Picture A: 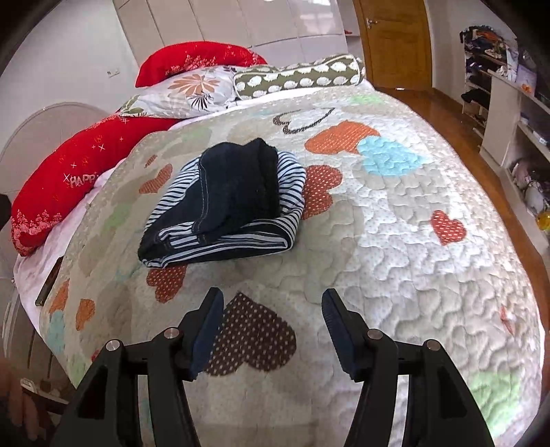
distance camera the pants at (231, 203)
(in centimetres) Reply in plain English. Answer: Looking through the camera, the pants at (231, 203) are about 18.4 cm away.
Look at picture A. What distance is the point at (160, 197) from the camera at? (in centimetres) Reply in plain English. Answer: The point at (160, 197) is at a depth of 31.9 cm.
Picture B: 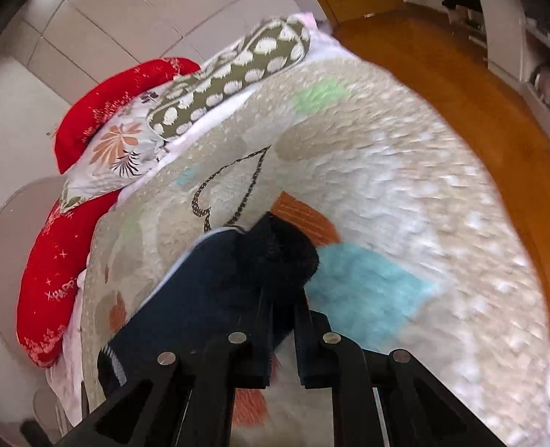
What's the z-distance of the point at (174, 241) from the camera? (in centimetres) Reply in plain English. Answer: The scene depth at the point at (174, 241) is 30.3 cm.
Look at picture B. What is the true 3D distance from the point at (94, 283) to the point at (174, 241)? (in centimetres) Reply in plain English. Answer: In the real scene, the point at (94, 283) and the point at (174, 241) are separated by 39.4 cm, point to point.
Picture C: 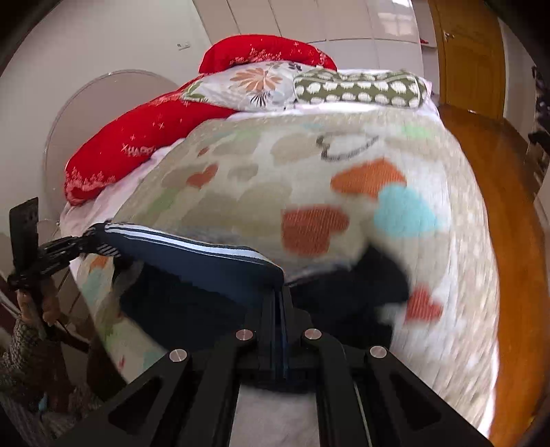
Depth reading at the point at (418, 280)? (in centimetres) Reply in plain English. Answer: In camera coordinates, the point at (418, 280) has a depth of 17.9 cm.
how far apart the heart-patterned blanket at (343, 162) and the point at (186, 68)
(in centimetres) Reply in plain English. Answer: The segment joining the heart-patterned blanket at (343, 162) and the point at (186, 68) has a length of 216.3 cm.
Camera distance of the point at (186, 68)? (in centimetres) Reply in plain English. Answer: The distance from the camera to the point at (186, 68) is 148.5 cm.
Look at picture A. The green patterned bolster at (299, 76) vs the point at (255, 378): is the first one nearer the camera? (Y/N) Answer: N
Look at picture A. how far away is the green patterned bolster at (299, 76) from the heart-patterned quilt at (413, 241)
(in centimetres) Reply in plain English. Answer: The real-world distance between the heart-patterned quilt at (413, 241) and the green patterned bolster at (299, 76) is approximately 58.2 cm.
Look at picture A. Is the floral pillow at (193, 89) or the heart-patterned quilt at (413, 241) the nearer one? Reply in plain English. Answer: Checking the floral pillow at (193, 89) against the heart-patterned quilt at (413, 241), the one with less depth is the heart-patterned quilt.
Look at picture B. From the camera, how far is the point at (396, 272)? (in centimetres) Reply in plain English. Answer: The camera sees the point at (396, 272) at a depth of 14.0 cm.
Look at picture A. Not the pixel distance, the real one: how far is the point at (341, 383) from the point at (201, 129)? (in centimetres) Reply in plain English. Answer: Taking depth into account, the point at (341, 383) and the point at (201, 129) are 55.2 cm apart.
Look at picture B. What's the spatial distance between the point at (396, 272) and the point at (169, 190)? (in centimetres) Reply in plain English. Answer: From the point at (396, 272) to the point at (169, 190) it is 37.1 cm.
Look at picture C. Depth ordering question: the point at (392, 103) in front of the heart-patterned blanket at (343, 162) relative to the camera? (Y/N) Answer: N
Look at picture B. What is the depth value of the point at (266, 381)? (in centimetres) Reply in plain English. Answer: Measured from the camera, the point at (266, 381) is 6.2 cm away.
